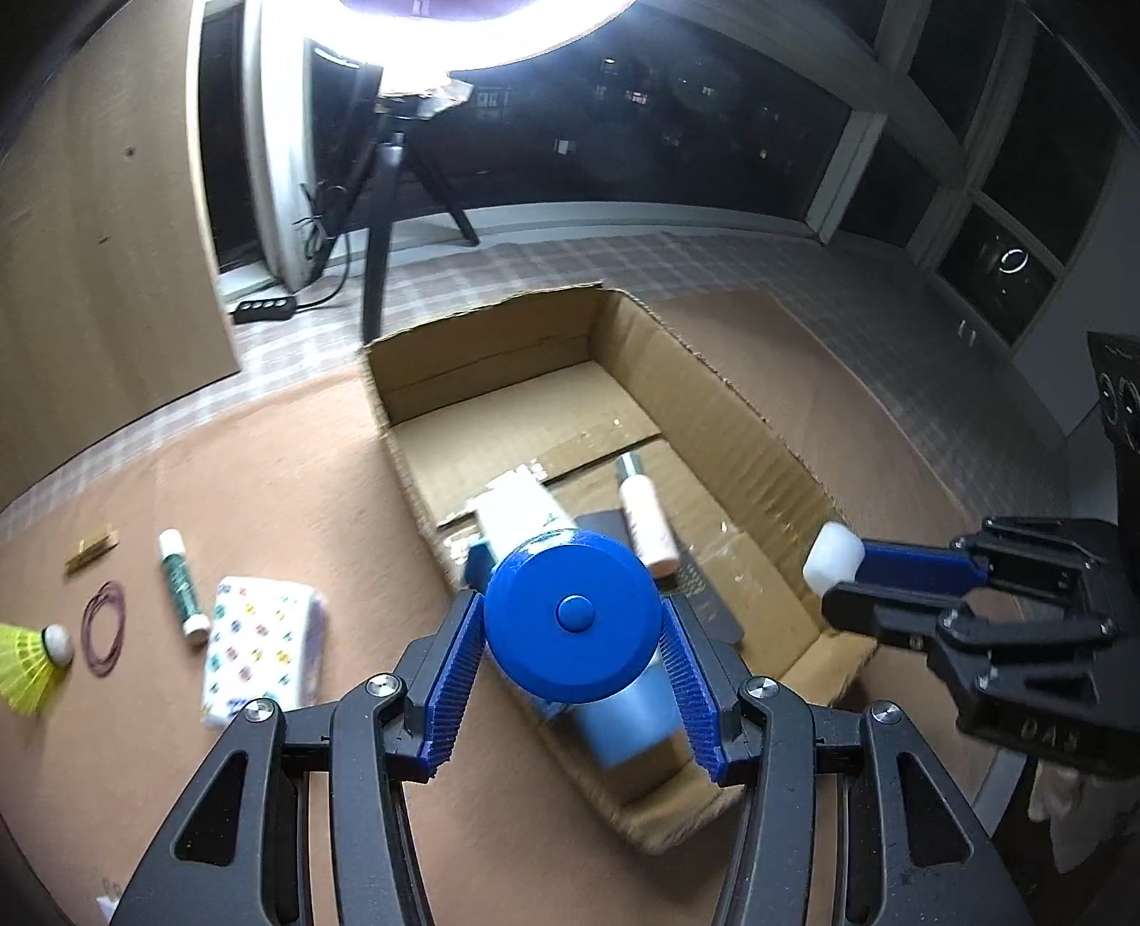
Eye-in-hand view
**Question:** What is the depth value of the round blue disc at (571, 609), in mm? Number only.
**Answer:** 111

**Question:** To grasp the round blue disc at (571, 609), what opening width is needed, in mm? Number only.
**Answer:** 47

